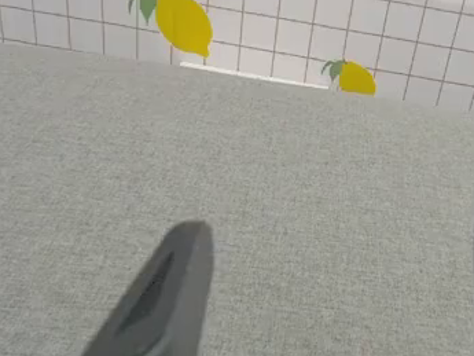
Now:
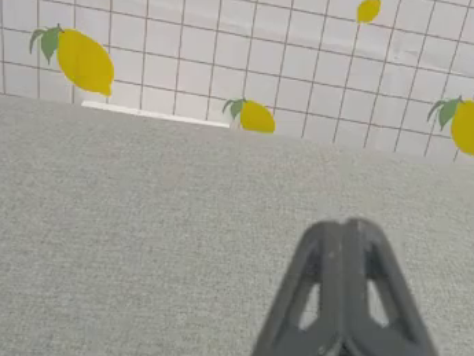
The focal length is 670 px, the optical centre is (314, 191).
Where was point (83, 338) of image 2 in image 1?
[220, 333]
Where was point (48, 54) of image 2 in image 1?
[147, 14]
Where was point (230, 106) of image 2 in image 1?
[329, 68]
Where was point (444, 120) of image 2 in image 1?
out of view
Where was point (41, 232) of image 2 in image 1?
[166, 209]
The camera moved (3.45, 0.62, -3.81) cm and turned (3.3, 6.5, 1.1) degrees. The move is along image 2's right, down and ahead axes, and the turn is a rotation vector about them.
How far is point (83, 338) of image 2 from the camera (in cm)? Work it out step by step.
In image 1: (220, 333)
Lens distortion: small
Corrected for the turn = (220, 333) rotated by (-3.3, -6.5, -1.1) degrees = (142, 380)
Disparity in x = 142 - 83 = 59 px
Pixels from centre = 142 - 314 = -172 px
Depth = (focal length * move right - pixels from centre * move ahead) / disparity = (670 * 3.45 - (-172) * (-3.81)) / 59 = (2311.5 - 655.32) / 59 = 1656.18 / 59 = 28.1 cm
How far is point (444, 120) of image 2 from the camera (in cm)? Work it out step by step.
In image 1: out of view, so can't triangulate
Estimated depth ~ 102.7 cm
